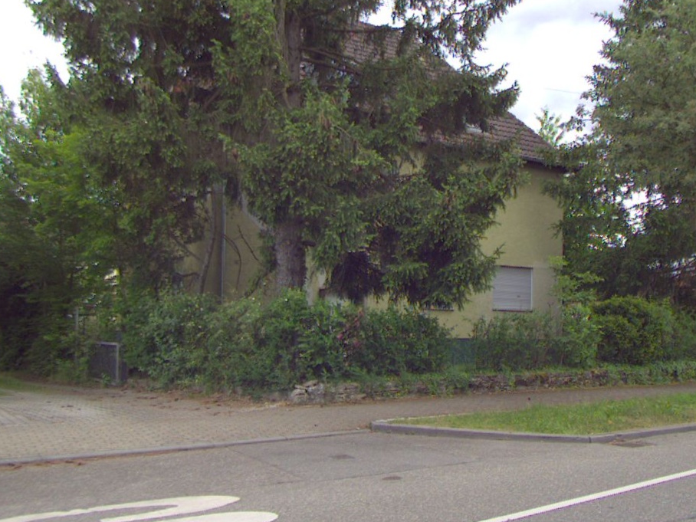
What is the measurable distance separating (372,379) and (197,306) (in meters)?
3.78

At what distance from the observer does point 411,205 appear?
13670 millimetres

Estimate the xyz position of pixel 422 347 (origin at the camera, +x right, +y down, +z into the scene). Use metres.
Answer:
(1.35, 1.51, 13.58)

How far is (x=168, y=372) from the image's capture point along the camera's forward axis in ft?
52.7

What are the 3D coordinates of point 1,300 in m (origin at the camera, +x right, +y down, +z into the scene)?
(-11.88, 1.30, 25.78)

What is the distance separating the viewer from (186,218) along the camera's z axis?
16.6m

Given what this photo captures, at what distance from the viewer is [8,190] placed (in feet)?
70.4

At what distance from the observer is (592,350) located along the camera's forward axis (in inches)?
653

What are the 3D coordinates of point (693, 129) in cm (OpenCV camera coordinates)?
(548, -201, 1216)

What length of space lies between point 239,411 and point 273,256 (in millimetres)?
4871

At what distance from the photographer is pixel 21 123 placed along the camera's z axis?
22.2m

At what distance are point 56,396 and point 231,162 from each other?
17.6 ft

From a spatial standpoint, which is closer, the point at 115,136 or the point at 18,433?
the point at 18,433

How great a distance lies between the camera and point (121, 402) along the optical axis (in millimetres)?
12312

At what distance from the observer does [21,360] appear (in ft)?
82.0

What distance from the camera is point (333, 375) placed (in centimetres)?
1262

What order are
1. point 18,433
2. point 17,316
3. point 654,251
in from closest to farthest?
1. point 18,433
2. point 654,251
3. point 17,316

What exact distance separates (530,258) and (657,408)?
1483cm

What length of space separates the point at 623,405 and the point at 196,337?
8.02 metres

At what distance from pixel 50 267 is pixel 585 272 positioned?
15.7m

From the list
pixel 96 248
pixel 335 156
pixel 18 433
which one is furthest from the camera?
pixel 96 248

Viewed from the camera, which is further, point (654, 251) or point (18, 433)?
point (654, 251)

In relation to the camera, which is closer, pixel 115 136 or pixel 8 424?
pixel 8 424
